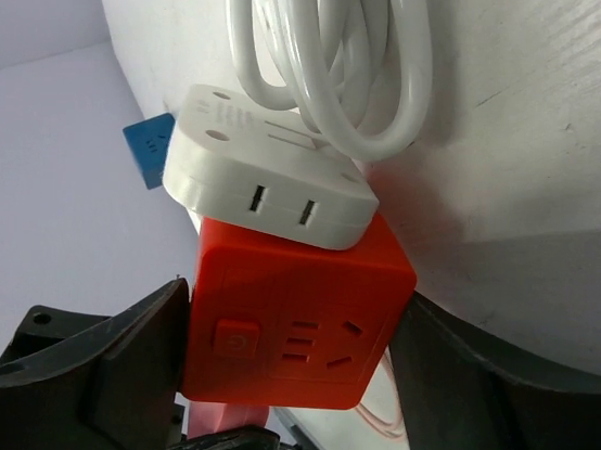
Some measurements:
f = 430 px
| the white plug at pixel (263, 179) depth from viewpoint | 10 centimeters |
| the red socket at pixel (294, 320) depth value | 12 centimeters |
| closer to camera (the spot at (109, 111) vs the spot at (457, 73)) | The spot at (457, 73) |
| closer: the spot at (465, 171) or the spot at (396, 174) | The spot at (465, 171) |
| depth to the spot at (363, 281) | 11 centimeters |
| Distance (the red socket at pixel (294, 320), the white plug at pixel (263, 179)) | 4 centimeters |
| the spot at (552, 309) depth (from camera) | 10 centimeters |
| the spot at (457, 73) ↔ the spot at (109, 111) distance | 84 centimeters |
